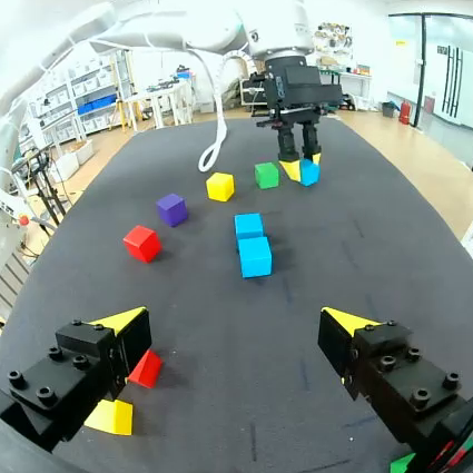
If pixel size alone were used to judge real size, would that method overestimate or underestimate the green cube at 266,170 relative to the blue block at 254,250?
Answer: Underestimate
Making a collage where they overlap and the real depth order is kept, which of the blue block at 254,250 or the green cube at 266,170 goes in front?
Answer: The blue block
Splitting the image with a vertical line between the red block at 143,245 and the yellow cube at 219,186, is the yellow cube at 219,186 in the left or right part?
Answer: Right
